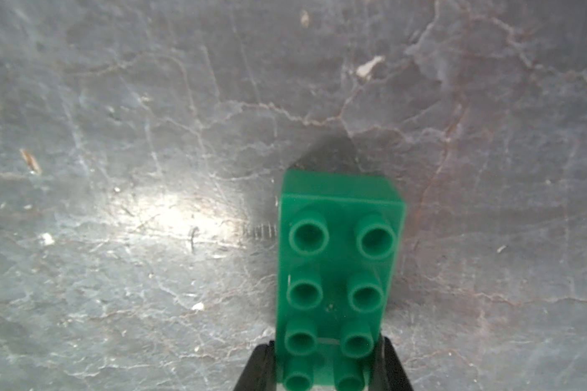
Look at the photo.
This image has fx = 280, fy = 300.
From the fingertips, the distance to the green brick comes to 2.1 inches.
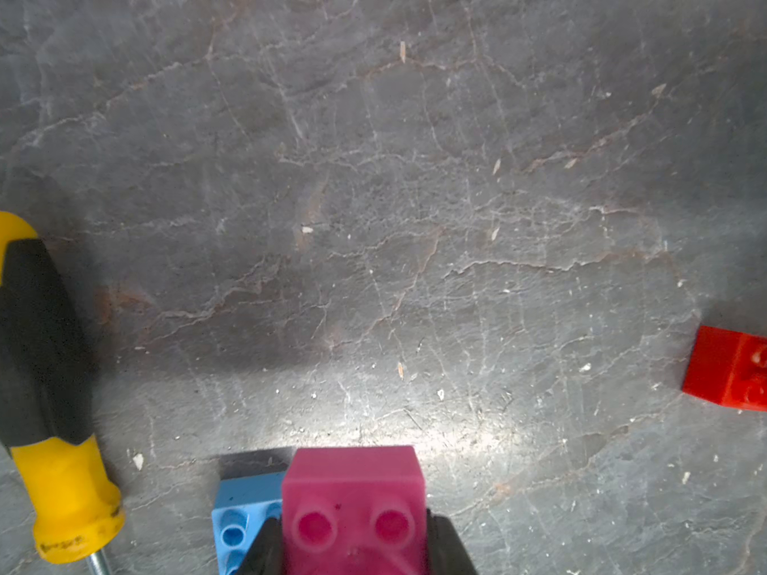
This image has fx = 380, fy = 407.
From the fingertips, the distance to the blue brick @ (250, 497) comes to 2.5 inches.
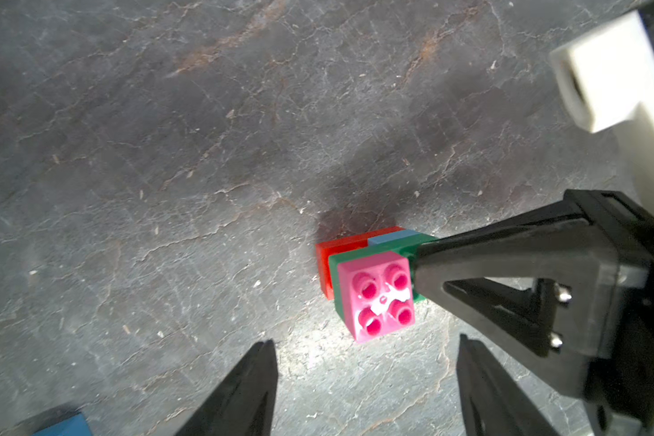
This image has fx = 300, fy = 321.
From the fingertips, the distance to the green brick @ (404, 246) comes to 3.3 inches.
